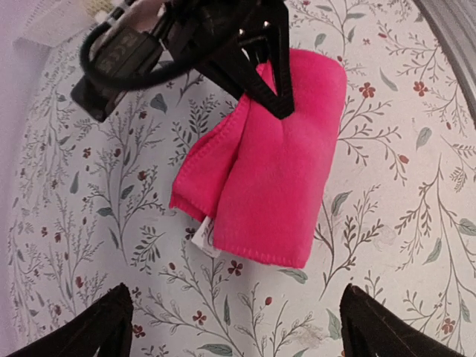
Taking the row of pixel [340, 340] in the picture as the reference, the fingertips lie above it.
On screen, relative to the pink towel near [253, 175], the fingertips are lower.
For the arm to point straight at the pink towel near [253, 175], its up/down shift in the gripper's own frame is 0.019 metres up.
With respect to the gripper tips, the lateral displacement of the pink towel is 0.011 metres right.
